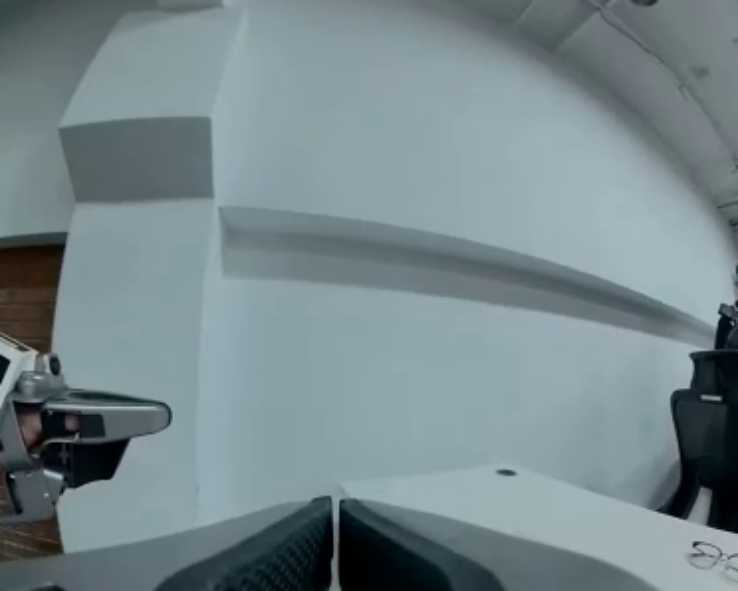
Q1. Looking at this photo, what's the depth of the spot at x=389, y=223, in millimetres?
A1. approximately 886 millimetres

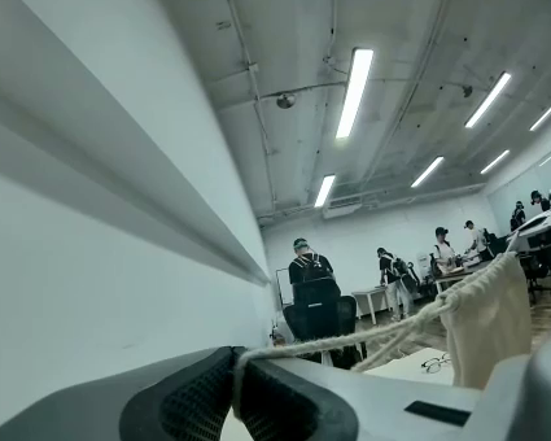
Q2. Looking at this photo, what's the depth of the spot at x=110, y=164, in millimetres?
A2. approximately 380 millimetres

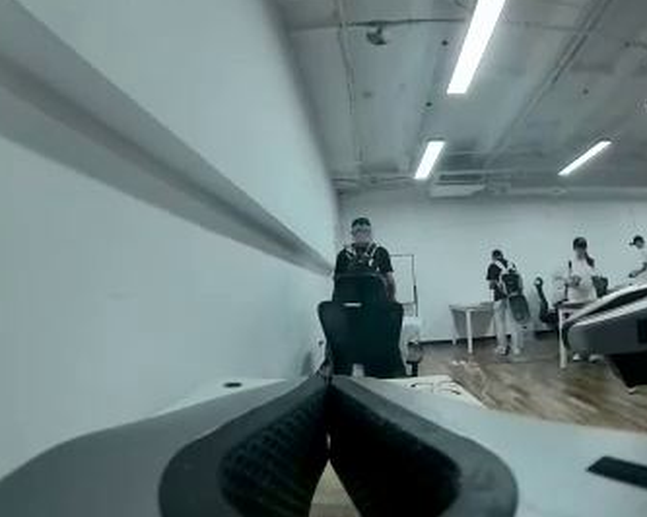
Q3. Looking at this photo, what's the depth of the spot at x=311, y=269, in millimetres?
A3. approximately 3673 millimetres

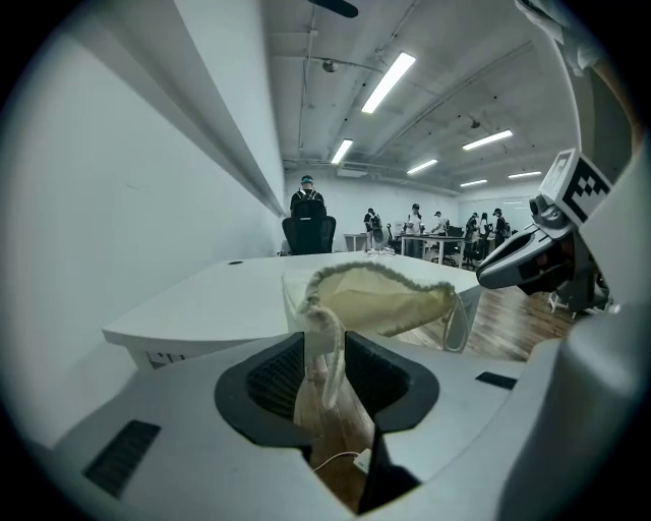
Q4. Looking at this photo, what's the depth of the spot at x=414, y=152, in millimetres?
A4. approximately 4112 millimetres

